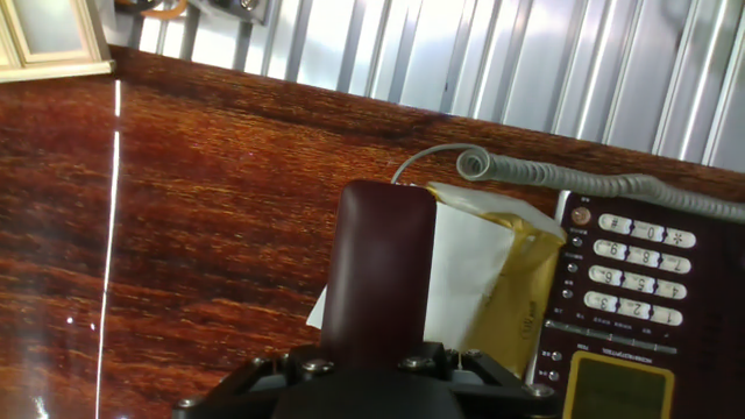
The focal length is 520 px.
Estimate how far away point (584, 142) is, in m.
0.396
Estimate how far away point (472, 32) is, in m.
0.392
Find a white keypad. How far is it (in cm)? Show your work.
Position in the image: (617, 225)
Endpoints: (600, 220), (630, 227)
Apparent size = √((630 − 600)² + (227 − 220)²) = 31 px
True size ≈ 2.2 cm
Distance = focal length × true size / apparent size = 520 × 2.2 / 31 = 36.9 cm
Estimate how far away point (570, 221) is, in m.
0.370
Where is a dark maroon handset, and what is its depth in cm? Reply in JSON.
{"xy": [381, 255], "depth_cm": 16.3}
